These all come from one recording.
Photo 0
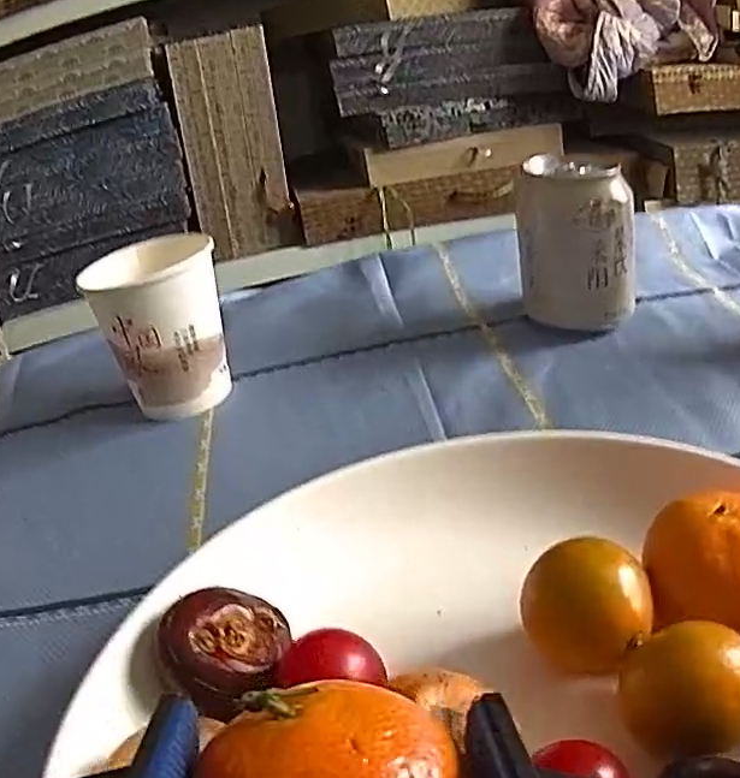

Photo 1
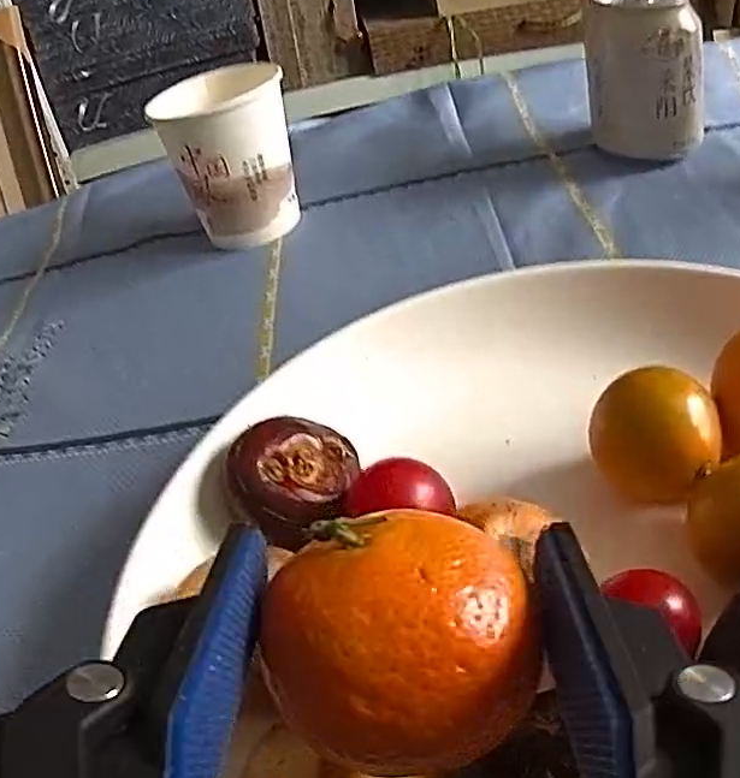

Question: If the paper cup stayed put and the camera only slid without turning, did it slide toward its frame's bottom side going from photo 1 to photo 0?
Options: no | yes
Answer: no

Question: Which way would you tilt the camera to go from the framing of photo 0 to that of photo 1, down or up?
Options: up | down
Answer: down

